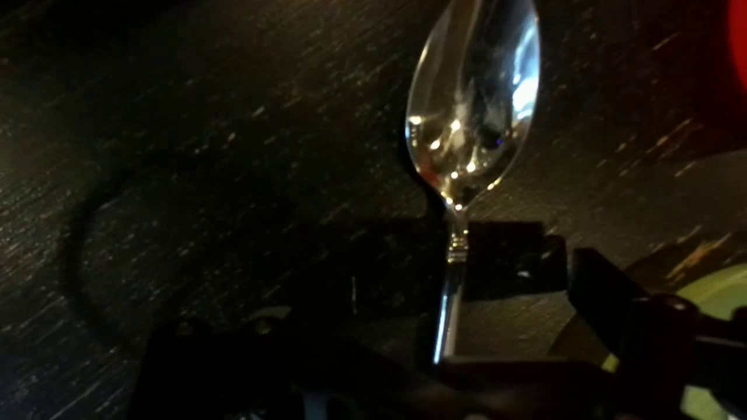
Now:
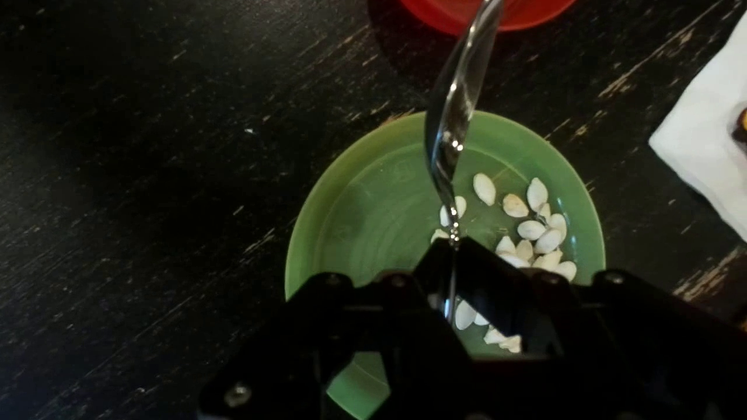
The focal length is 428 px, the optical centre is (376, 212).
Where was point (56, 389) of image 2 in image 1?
out of view
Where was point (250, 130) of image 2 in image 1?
[520, 276]
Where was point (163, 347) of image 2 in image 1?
out of view
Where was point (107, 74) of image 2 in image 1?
[341, 204]
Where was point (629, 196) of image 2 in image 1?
out of view
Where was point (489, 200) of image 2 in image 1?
out of view
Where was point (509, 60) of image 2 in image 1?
out of view
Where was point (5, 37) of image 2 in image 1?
[204, 155]
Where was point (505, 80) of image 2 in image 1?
out of view
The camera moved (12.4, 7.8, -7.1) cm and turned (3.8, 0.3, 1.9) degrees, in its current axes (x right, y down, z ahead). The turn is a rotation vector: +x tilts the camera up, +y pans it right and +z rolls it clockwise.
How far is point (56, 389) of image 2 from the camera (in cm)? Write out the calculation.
In image 1: out of view, so can't triangulate
Estimated depth ≈ 22.6 cm
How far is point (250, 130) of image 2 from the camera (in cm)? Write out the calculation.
In image 1: (520, 276)
Lens distortion: small
Corrected for the turn = (520, 276) rotated by (-3.8, -0.3, -1.9) degrees = (522, 300)
Parallax in x = 522 - 250 = 272 px
Pixels from centre = 522 - 376 = 146 px
Depth = (focal length × move right - pixels from centre × move ahead) / parallax = (428 × 12.4 - 146 × (-7.1)) / 272 = (5307.2 - (-1036.6)) / 272 = 6343.8 / 272 = 23.3 cm
